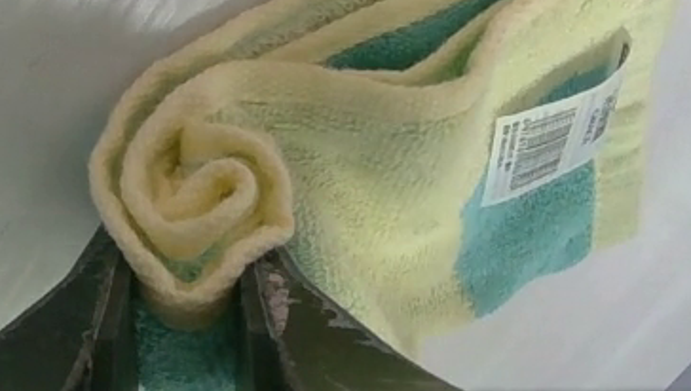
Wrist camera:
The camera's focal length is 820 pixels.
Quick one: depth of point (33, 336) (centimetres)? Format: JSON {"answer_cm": 8.5}
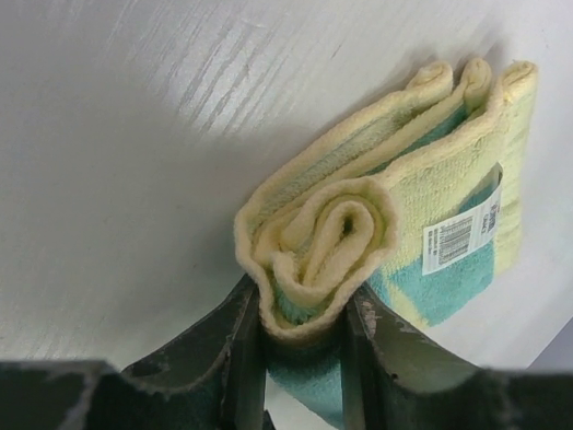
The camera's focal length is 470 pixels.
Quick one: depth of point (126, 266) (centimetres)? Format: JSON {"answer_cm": 11.7}
